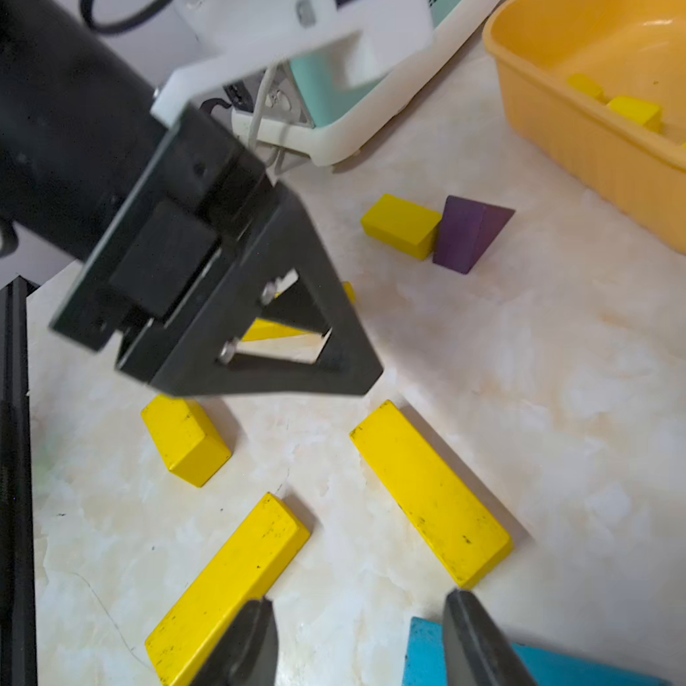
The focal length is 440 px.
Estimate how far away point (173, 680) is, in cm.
20.7
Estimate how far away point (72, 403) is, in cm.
37.4
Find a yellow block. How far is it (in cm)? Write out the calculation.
Position in the image: (468, 539)
Endpoints: (363, 421), (491, 568)
Span in pixels = √((491 - 363)² + (568 - 421)²) = 195 px
Real span ≈ 9.1 cm
Distance from the camera = focal length × real span / span in pixels = 440 × 9.1 / 195 = 20.5 cm
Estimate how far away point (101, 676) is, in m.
0.237
